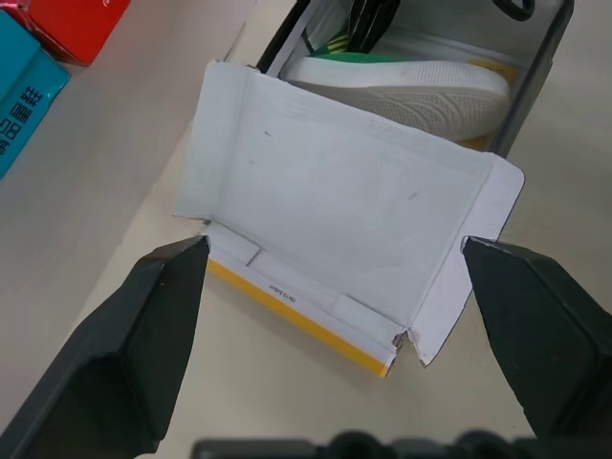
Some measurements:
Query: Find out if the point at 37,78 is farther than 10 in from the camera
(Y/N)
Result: Y
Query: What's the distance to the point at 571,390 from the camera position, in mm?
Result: 63 mm
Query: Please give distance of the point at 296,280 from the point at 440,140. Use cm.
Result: 13.0 cm
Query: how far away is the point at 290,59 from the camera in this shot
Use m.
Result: 0.267 m
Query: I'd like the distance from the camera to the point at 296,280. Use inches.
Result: 10.3 in
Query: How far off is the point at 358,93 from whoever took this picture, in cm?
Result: 24.1 cm
